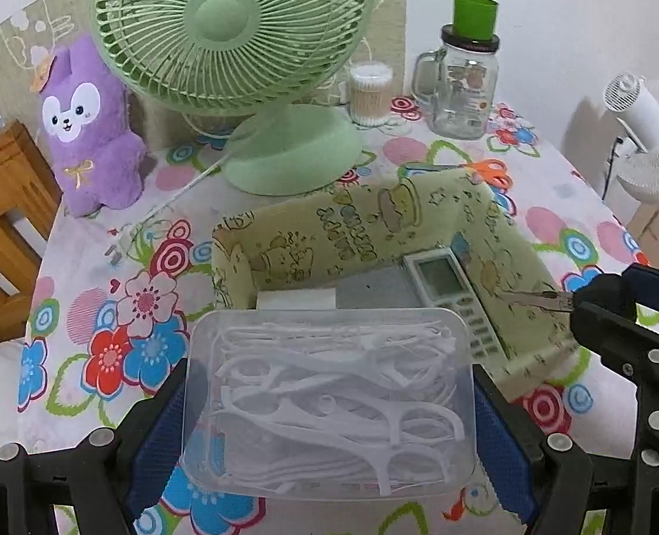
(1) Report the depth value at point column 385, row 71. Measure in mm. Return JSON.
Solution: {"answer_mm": 412}
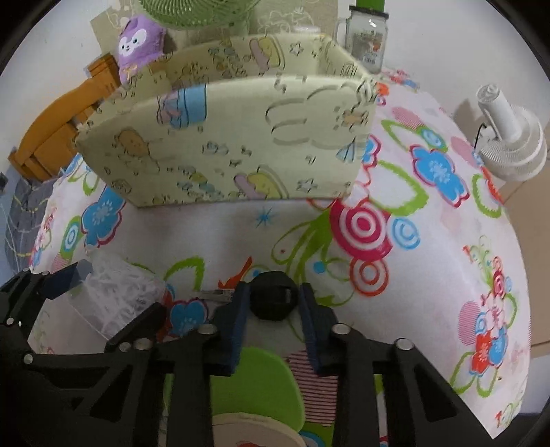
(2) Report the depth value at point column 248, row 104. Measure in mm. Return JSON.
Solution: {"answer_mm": 83}
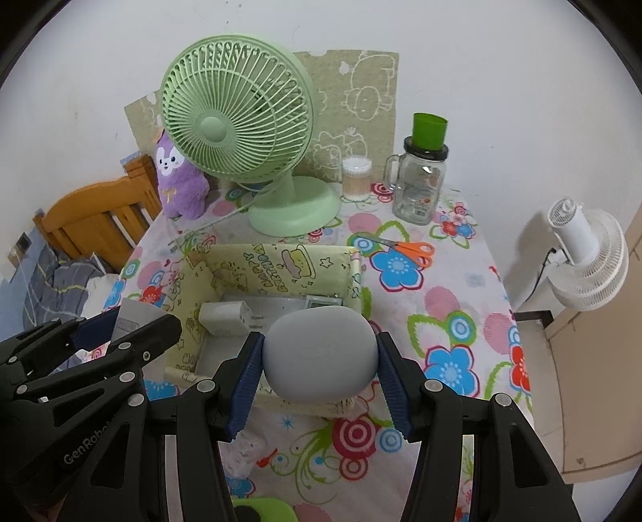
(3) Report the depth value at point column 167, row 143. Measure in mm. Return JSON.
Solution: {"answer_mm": 385}
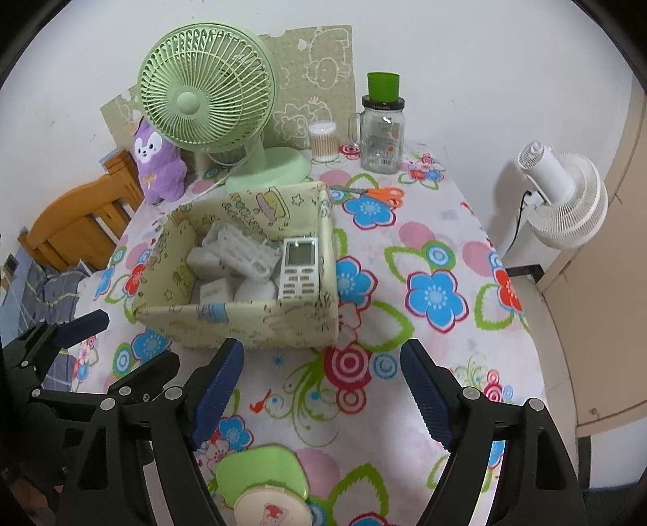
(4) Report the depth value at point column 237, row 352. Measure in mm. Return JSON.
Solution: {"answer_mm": 108}
